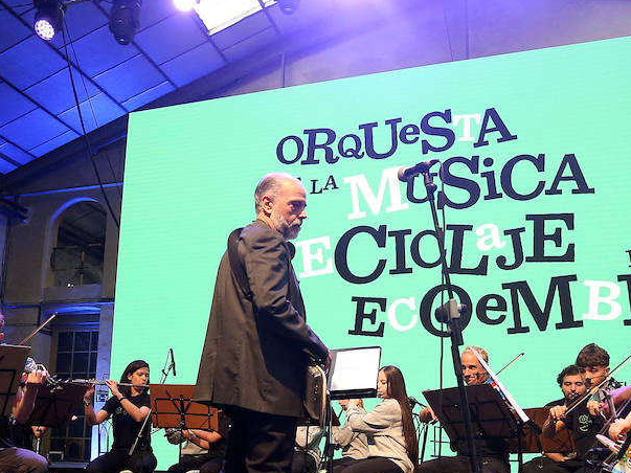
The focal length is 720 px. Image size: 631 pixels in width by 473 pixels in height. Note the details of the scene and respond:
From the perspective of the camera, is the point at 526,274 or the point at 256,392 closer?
the point at 256,392

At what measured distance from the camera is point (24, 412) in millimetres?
4713

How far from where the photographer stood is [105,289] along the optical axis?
11.5 meters

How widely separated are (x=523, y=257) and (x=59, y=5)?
5.52 meters

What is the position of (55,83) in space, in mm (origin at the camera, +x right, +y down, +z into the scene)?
(-3915, -2278, 10917)

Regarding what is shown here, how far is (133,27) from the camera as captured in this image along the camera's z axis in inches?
325

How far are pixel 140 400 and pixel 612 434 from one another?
4.48m

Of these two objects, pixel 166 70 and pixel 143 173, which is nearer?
pixel 143 173

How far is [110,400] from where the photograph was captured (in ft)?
20.7

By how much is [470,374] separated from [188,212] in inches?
144

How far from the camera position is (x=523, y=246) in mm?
6529

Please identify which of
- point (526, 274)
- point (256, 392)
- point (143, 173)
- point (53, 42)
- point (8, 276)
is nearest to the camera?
point (256, 392)

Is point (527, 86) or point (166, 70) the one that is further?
point (166, 70)

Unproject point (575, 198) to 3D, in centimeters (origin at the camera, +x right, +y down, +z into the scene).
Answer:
(230, -32, 655)

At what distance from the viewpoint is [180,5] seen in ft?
25.0

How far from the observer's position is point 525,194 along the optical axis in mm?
6695

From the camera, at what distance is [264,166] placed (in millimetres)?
7610

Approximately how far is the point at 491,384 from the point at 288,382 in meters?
1.83

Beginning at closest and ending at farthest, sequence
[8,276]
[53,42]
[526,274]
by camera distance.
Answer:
[526,274] < [53,42] < [8,276]

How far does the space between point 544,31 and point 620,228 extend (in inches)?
192

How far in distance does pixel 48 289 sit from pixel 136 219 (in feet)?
17.4

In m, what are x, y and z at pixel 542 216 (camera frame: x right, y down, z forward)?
(2.02, -0.16, 6.57)

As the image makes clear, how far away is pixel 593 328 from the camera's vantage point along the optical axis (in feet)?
20.0
